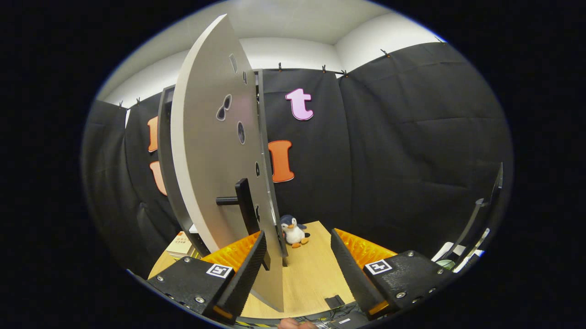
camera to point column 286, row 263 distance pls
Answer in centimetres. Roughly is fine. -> 54
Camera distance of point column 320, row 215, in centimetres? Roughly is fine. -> 111
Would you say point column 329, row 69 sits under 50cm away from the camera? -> No
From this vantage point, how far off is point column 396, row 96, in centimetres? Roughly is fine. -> 72
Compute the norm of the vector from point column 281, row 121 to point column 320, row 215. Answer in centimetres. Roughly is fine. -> 85
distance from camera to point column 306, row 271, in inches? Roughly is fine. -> 19
